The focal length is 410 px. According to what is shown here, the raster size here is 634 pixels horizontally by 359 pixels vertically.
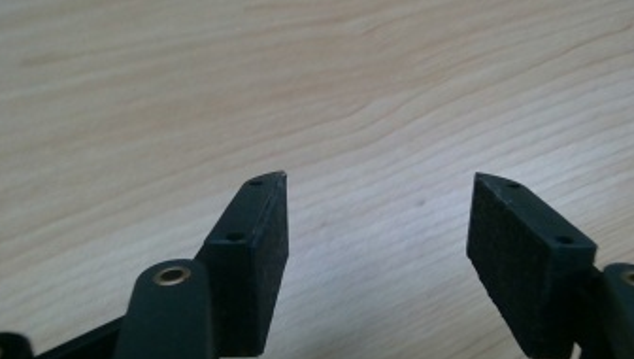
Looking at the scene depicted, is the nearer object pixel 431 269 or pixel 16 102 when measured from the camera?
pixel 431 269

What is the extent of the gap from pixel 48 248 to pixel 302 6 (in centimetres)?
17.2

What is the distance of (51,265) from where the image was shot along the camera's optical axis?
0.152 metres

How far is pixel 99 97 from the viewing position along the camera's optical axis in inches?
7.86

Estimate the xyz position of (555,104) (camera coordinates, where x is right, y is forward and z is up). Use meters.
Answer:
(0.110, 0.183, 0.034)

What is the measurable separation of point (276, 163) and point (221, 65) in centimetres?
6.9

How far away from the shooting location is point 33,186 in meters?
0.173

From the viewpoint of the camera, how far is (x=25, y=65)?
215 millimetres

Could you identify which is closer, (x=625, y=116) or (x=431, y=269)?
(x=431, y=269)

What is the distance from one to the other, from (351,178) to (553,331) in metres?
0.103

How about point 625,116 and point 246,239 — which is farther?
point 625,116

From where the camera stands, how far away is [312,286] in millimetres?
142

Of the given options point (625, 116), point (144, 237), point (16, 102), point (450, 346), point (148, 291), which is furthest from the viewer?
point (16, 102)

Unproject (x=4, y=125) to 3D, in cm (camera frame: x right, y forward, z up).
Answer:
(-14.1, 19.2, 2.4)

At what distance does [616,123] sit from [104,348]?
0.206 metres

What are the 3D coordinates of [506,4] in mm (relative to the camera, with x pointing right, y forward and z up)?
(108, 226, 99)

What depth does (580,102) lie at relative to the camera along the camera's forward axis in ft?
0.600

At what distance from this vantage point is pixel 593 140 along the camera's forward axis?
0.559ft

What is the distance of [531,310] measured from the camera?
0.074 m

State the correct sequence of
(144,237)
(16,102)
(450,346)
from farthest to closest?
(16,102) > (144,237) > (450,346)

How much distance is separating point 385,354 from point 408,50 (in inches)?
5.82

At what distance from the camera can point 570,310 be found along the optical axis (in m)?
0.070

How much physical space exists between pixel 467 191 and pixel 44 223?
165 millimetres
